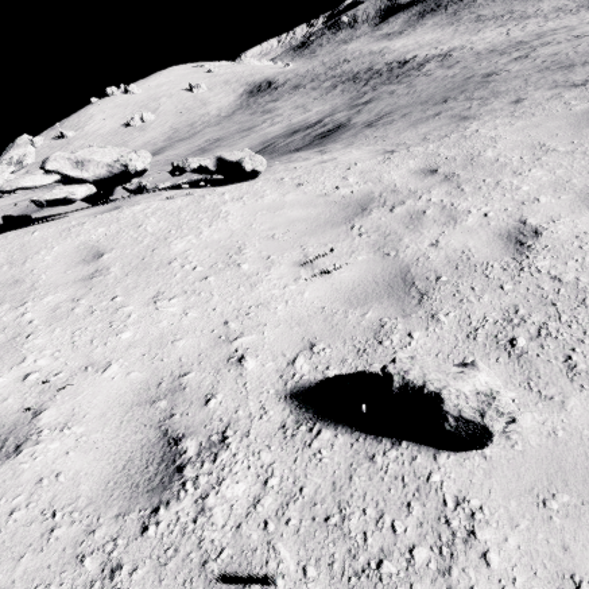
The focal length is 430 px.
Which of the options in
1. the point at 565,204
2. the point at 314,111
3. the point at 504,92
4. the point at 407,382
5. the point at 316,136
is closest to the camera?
the point at 407,382

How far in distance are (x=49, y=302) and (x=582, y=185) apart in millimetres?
5315

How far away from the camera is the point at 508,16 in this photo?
62567mm

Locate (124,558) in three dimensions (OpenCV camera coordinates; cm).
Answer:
(-82, 128, 231)

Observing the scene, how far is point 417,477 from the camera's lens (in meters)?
2.24

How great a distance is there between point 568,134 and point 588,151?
848mm

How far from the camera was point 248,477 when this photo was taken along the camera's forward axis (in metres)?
2.56

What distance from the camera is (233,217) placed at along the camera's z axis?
17.1 ft

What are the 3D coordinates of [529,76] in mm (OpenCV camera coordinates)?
(6274, -5845, 10616)

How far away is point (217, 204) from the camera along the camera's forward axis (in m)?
5.56

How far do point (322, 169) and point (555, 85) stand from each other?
5.88 m

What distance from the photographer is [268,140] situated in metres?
26.6

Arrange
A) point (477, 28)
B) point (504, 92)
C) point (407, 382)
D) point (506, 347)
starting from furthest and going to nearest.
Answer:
1. point (477, 28)
2. point (504, 92)
3. point (506, 347)
4. point (407, 382)

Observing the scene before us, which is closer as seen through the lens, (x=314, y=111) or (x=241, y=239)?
(x=241, y=239)

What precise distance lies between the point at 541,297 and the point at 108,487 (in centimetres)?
303

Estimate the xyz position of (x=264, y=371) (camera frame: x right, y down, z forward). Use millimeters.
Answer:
(-201, 535, 3187)

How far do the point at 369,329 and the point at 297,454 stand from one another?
113 centimetres

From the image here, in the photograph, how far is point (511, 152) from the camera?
5.42 m

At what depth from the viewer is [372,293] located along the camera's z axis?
3.71m

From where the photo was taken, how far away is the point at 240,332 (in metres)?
3.55

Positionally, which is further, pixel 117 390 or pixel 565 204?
pixel 565 204

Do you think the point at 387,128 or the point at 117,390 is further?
the point at 387,128

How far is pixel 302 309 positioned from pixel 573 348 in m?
2.00
